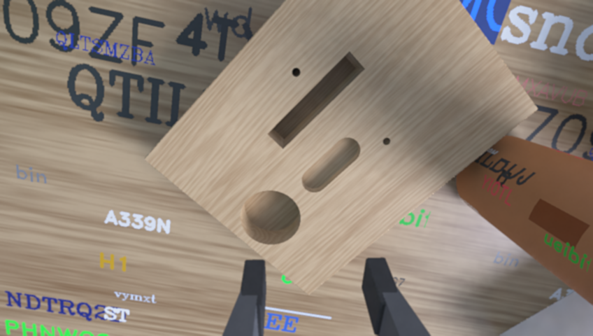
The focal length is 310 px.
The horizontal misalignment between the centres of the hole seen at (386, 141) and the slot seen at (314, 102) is 46 mm.
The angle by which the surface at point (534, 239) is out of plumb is 0 deg.
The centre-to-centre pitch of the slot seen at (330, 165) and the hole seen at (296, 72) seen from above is 54 mm.
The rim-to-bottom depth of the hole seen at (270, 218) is 17 mm.
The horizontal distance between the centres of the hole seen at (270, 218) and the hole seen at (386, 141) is 81 mm.
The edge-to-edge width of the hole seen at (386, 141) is 4 mm.
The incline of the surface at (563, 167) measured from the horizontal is 90 deg.
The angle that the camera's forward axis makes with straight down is 19 deg.
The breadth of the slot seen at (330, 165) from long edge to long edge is 15 mm.
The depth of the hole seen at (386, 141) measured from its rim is 5 mm.
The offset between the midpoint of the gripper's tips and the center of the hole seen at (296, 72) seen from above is 65 mm.
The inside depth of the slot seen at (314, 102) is 24 mm.
